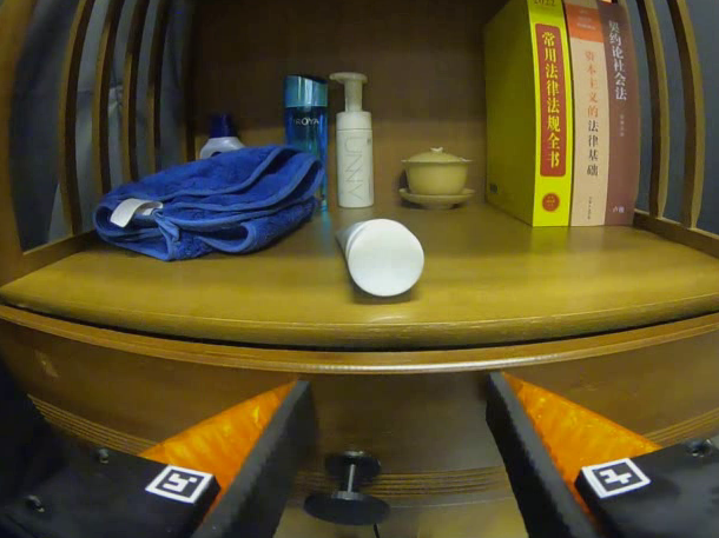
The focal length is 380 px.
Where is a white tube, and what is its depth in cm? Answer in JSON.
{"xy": [381, 254], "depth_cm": 17.8}
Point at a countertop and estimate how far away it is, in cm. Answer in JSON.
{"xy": [533, 292], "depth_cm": 18.7}
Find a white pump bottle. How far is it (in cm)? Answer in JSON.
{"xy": [353, 141], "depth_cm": 44.2}
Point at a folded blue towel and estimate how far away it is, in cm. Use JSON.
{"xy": [211, 201], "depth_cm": 25.6}
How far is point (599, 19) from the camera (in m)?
0.29
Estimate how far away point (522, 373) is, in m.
0.14
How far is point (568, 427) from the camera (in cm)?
9.7
